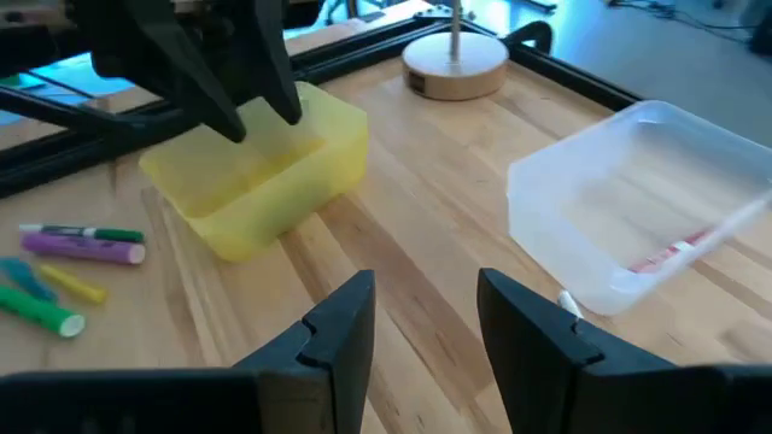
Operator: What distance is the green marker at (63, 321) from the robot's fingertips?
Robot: ~33.6 centimeters
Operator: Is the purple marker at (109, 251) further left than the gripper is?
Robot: Yes
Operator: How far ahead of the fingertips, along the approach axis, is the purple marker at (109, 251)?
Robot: ~22.1 centimeters
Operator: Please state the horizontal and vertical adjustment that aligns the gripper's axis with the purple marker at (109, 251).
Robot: Left by 27.1 centimeters, down by 9.8 centimeters
